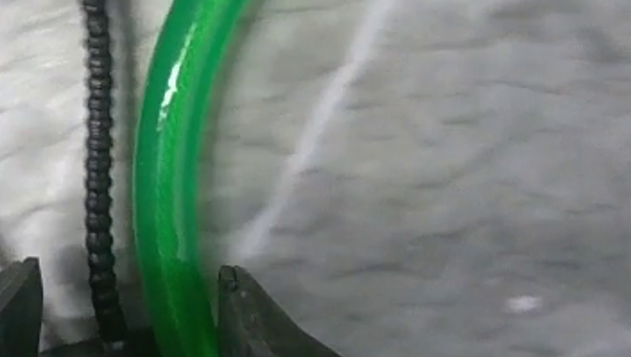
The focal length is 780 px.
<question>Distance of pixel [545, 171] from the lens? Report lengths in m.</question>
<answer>0.150 m.</answer>
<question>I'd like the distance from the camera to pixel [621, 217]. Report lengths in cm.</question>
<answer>15.1 cm.</answer>
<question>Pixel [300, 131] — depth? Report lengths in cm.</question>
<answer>14.9 cm.</answer>
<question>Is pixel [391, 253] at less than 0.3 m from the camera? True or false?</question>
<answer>True.</answer>
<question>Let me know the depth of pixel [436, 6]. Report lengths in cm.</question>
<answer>14.6 cm.</answer>
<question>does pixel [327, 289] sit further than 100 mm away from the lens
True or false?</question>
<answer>True.</answer>
